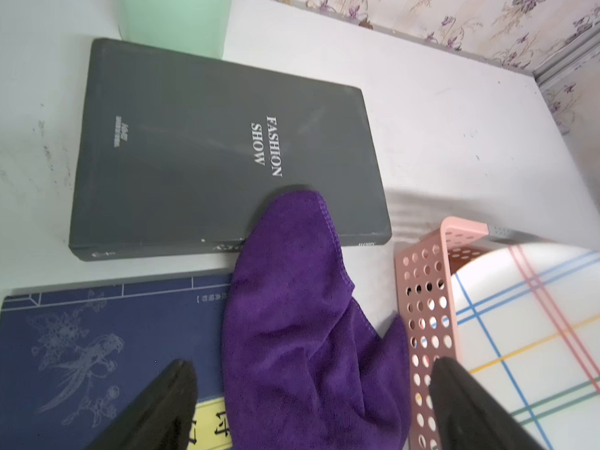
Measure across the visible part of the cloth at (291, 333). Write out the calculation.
Actual size ≈ 17.2 cm
Opposite edges: (221, 336), (405, 330)
Size in the image = √((405 - 221)² + (336 - 330)²) = 184 px
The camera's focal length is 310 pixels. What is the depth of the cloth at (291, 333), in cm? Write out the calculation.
Depth = focal length · actual size / size in the image = 310 · 17.2 / 184 = 29.0 cm
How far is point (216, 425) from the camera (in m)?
0.227
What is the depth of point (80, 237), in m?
0.206
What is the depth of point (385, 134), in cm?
42.5
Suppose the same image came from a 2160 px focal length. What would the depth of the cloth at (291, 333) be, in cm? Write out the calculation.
Depth = focal length · actual size / size in the image = 2160 · 17.2 / 184 = 201.9 cm
